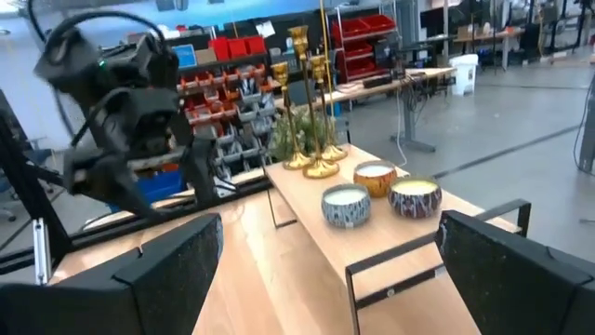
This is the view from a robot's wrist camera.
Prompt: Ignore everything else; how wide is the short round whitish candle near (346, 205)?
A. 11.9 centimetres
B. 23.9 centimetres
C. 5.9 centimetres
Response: C.

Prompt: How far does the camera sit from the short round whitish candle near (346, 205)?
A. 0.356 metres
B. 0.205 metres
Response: A.

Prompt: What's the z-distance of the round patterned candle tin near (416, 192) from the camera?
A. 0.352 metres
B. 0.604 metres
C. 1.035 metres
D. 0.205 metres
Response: A.

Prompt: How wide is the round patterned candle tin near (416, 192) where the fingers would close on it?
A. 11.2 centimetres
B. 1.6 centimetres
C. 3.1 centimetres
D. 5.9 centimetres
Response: D.

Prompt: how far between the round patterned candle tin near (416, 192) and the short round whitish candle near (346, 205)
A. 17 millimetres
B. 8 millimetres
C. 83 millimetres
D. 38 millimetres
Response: C.

